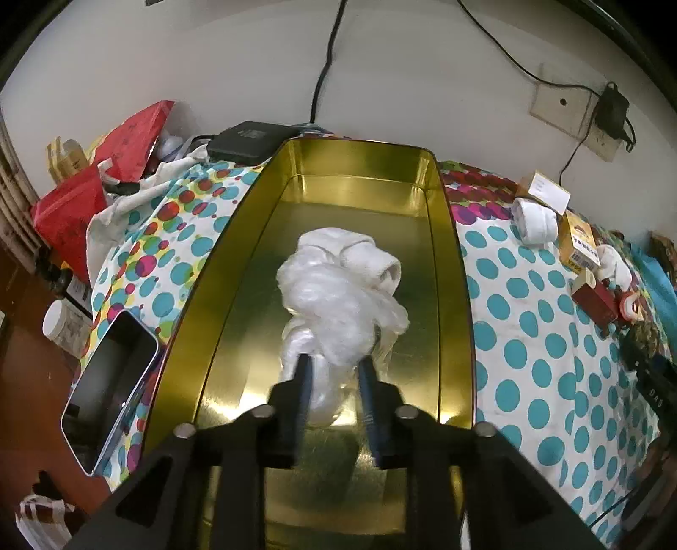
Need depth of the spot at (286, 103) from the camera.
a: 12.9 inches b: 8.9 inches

a

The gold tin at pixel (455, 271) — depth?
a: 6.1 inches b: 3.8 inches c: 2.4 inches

a

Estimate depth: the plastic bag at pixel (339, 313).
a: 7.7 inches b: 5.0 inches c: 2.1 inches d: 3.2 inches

b

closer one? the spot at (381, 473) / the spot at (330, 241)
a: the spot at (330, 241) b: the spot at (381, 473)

b

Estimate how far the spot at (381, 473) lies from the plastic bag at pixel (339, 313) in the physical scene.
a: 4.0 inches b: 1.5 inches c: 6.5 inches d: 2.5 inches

a

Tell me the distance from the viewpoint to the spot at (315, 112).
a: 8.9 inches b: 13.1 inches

b

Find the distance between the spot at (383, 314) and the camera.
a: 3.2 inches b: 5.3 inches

b

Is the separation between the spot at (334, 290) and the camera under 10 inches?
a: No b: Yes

b

